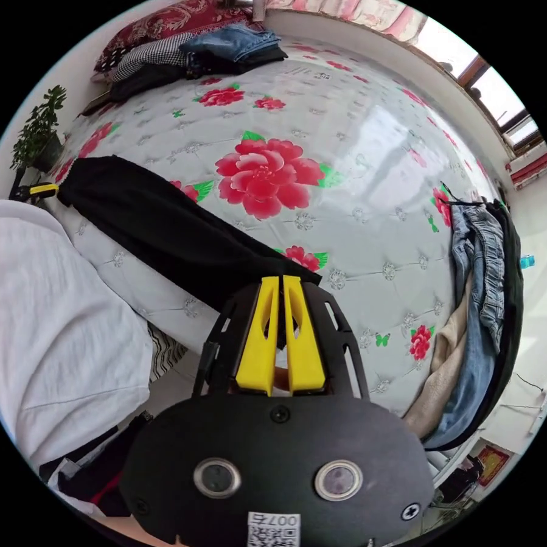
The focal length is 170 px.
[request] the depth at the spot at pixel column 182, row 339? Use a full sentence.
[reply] From the viewpoint of this photo, the spot at pixel column 182, row 339 is 37.6 centimetres away.
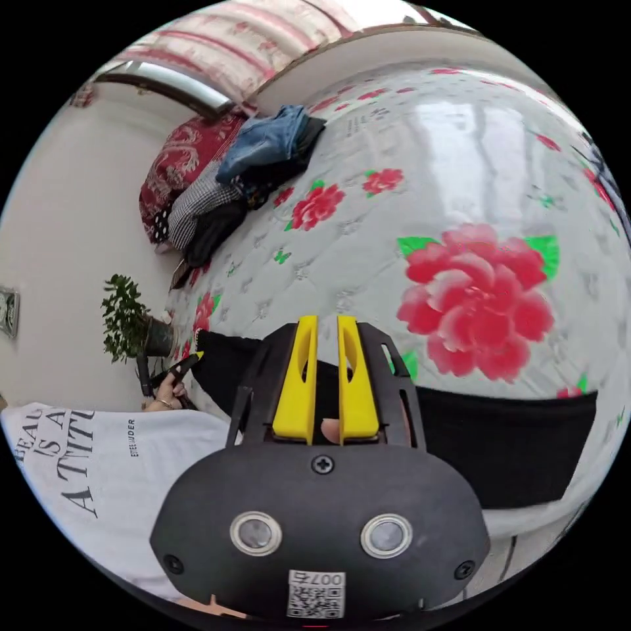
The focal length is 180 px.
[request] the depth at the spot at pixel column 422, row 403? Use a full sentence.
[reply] From the viewpoint of this photo, the spot at pixel column 422, row 403 is 26.6 centimetres away.
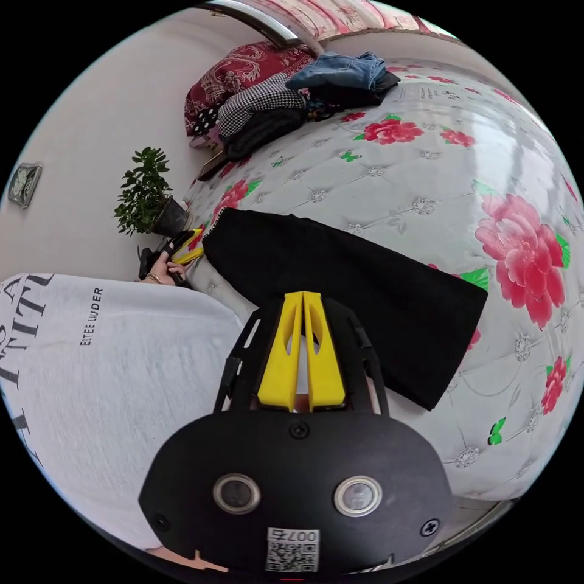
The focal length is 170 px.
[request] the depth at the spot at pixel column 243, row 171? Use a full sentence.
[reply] From the viewpoint of this photo, the spot at pixel column 243, row 171 is 82.7 centimetres away.
